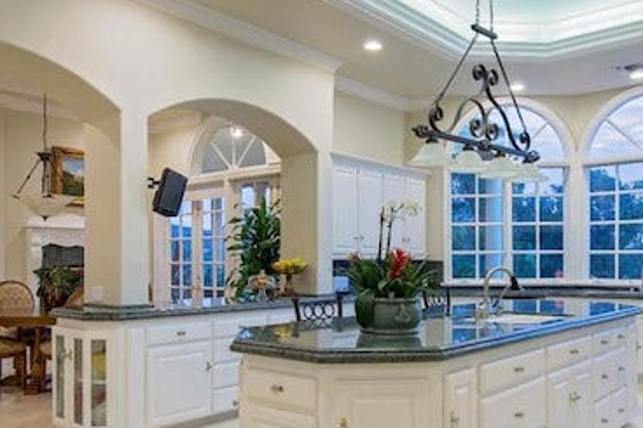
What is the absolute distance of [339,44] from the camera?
564 centimetres

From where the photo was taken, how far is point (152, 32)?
15.4 ft

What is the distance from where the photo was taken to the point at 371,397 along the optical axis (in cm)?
251

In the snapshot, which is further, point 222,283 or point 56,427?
point 222,283

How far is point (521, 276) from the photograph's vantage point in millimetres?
7538

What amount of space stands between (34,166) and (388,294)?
19.2 feet

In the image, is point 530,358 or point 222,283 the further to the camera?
point 222,283

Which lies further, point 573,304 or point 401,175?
point 401,175

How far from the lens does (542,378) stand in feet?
10.9

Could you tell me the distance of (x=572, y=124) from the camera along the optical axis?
7.46 metres

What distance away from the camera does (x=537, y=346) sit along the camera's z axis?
329 centimetres

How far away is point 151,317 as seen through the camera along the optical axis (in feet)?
14.3

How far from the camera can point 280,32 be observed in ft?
17.6

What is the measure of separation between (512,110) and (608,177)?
4.37 feet

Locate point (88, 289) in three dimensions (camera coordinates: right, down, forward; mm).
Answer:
(-1655, 539, 4617)

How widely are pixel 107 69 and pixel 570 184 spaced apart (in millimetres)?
5252

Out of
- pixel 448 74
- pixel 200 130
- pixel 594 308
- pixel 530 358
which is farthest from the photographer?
pixel 200 130

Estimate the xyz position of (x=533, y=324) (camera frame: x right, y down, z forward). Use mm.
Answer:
(1168, 608, 3517)

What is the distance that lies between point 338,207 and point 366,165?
2.20ft

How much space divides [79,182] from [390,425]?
642cm

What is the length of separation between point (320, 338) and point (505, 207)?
522cm

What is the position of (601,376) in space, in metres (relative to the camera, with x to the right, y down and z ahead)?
(1.79, 1.04, 4.05)

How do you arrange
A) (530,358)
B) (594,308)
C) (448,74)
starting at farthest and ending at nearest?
(448,74) > (594,308) > (530,358)
